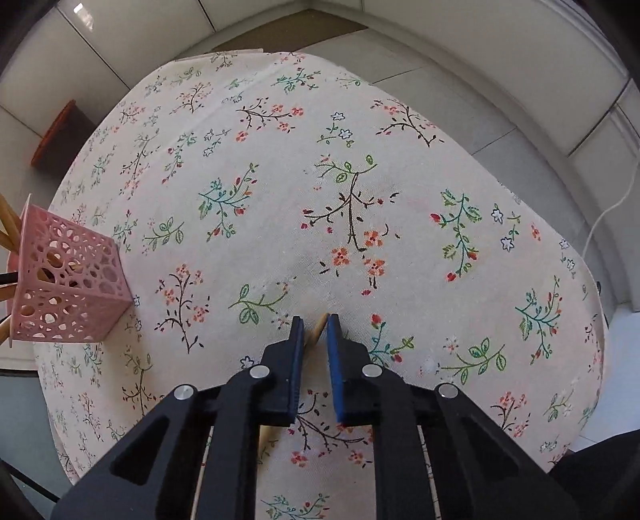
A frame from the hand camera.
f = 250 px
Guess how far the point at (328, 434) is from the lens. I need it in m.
around 0.108 m

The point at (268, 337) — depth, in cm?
around 12.5 cm

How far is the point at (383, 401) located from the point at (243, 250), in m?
around 0.108 m

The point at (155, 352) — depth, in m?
around 0.134 m

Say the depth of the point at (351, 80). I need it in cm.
around 15.7 cm

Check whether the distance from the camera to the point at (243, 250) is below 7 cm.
no

